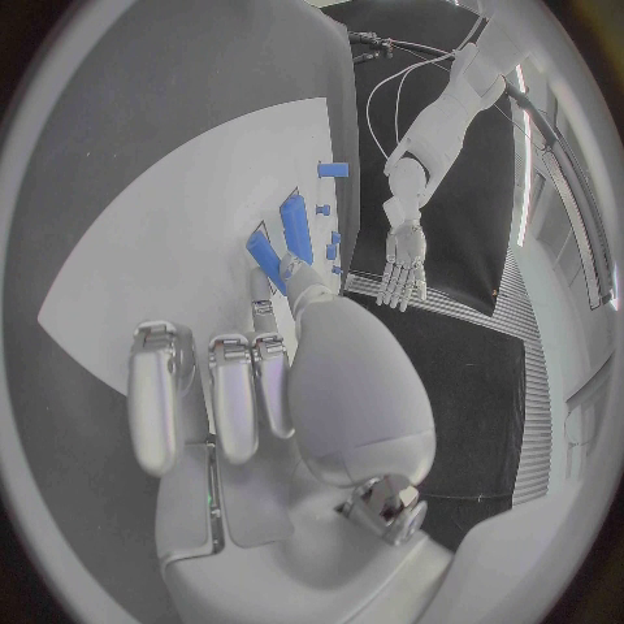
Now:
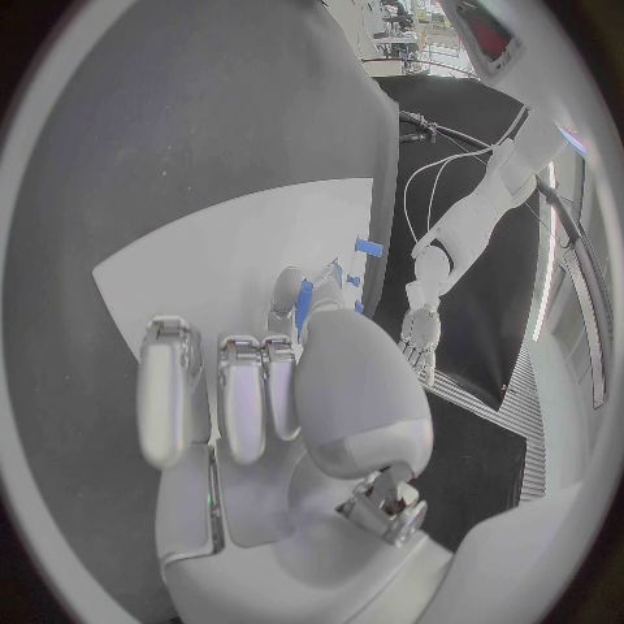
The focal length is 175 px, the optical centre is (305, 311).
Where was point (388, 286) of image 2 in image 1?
[365, 209]
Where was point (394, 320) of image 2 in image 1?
[378, 244]
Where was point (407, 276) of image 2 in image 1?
[383, 196]
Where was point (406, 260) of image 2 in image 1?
[379, 180]
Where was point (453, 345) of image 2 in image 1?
[439, 256]
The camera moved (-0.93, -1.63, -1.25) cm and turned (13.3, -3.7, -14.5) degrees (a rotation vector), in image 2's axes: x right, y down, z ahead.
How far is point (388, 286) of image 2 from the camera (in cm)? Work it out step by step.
In image 1: (365, 209)
Lens distortion: too large to triangulate
Depth by eye ≈ 87.5 cm
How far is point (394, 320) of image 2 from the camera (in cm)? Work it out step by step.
In image 1: (378, 244)
Lens distortion: too large to triangulate
Depth by eye ≈ 93.5 cm
